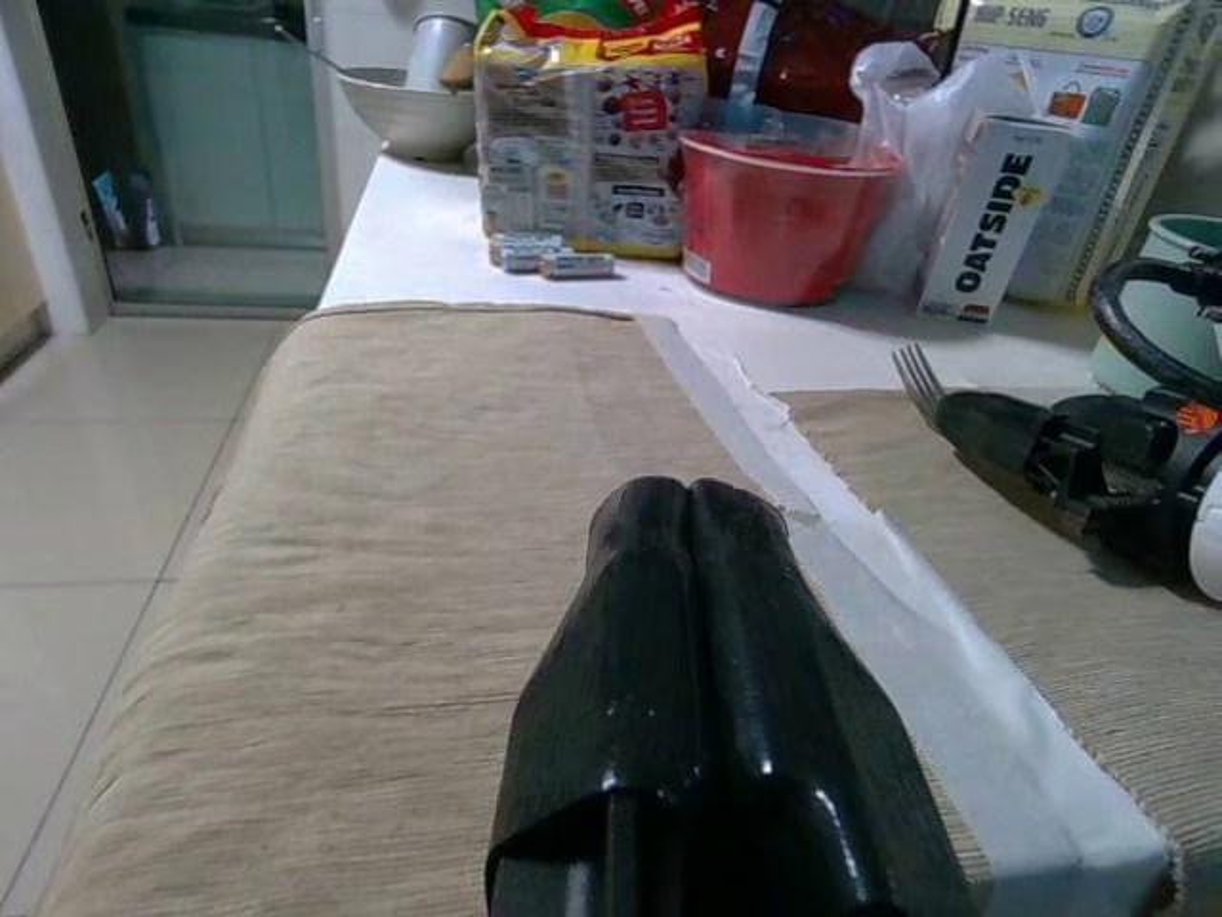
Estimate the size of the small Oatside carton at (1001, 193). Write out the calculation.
Real size ≈ 11.5 cm
Endpoints: (960, 319), (1026, 119)
Size in pixels = √((1026 − 960)² + (319 − 119)²) = 211 px
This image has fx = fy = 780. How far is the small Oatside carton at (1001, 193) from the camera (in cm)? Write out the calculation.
Depth = focal length × real size / size in pixels = 780 × 11.5 / 211 = 42.5 cm
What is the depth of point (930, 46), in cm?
49.0
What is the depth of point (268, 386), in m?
0.324
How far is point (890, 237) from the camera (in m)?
0.469
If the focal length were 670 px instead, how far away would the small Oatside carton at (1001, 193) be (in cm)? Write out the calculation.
Depth = focal length × real size / size in pixels = 670 × 11.5 / 211 = 36.5 cm
